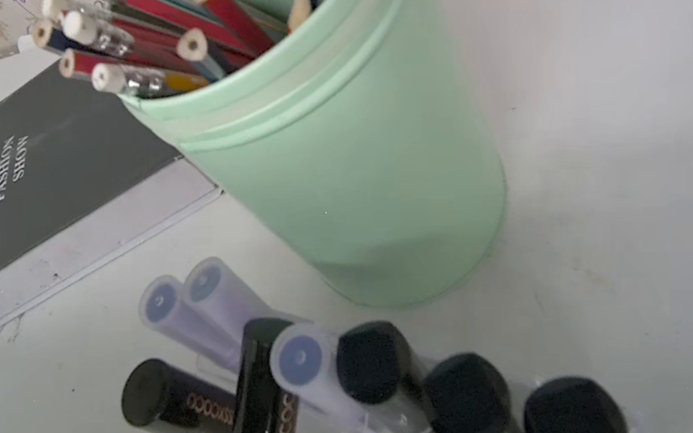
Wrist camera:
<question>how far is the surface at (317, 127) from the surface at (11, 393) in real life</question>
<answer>291 millimeters.</answer>
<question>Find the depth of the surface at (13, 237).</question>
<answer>338 millimeters.</answer>
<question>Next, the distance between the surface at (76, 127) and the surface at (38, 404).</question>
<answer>160 millimeters.</answer>
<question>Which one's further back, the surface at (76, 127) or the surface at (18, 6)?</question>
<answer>The surface at (18, 6).</answer>
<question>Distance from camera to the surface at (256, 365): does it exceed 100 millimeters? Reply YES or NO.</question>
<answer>YES.</answer>
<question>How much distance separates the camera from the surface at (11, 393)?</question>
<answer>335 millimeters.</answer>
